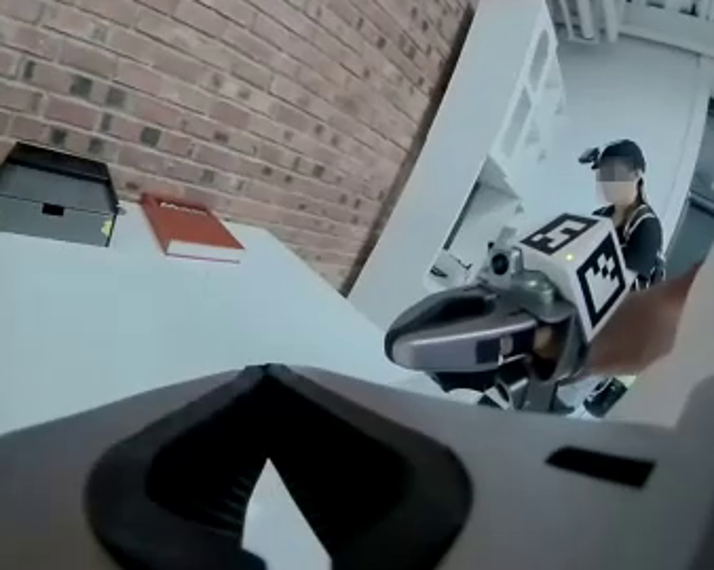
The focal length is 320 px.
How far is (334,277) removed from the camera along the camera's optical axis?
54.15 inches

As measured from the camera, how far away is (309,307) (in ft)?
2.121

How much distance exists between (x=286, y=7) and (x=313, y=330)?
0.768 meters

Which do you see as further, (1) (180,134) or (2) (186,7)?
(1) (180,134)

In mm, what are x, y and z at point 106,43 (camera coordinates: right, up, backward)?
(-469, 465, -373)

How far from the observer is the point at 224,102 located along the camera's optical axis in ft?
2.083

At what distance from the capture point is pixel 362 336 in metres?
0.652

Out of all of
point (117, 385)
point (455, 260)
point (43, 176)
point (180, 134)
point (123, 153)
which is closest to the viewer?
point (117, 385)

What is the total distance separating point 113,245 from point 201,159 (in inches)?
14.07

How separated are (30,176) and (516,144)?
1559mm

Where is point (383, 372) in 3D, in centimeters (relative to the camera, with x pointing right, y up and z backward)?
(4.7, -14.9, -57.2)

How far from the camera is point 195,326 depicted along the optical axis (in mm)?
408

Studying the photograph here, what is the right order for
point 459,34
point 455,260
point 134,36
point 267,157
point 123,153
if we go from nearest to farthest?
point 134,36, point 123,153, point 267,157, point 459,34, point 455,260

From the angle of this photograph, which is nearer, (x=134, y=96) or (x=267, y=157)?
(x=134, y=96)

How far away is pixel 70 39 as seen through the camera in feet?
1.046

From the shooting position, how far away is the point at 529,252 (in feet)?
0.865

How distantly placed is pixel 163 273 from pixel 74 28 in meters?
0.526

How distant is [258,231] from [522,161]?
128.8cm

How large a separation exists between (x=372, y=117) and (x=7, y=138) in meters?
1.062

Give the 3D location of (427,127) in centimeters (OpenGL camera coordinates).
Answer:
(32.8, 64.4, -128.0)

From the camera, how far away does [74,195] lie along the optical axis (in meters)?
0.370

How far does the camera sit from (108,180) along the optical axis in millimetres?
460

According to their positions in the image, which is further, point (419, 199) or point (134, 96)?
point (419, 199)
